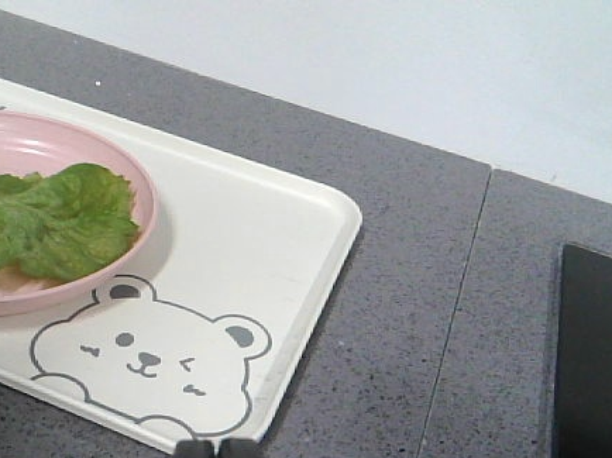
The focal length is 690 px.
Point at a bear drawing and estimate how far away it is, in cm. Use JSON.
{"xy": [136, 353], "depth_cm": 35.7}
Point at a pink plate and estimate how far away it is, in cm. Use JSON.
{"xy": [19, 144], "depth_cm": 47.2}
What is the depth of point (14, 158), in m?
0.467
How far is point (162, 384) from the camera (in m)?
0.344
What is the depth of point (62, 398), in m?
0.318
